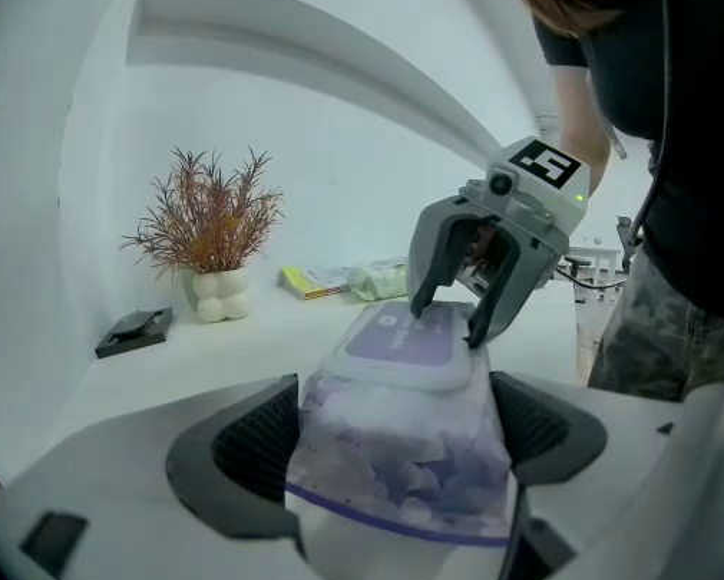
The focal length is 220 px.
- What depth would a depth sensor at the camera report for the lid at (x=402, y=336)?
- Around 4.7 inches.
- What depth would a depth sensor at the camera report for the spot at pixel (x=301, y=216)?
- Around 22.7 inches.
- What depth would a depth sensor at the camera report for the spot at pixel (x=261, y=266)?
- Around 21.2 inches.
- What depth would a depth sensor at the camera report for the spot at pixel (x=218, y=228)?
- Around 11.6 inches.
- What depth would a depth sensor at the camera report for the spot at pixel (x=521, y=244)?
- Around 5.0 inches.
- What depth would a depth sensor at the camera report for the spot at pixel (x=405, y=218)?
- Around 32.5 inches.
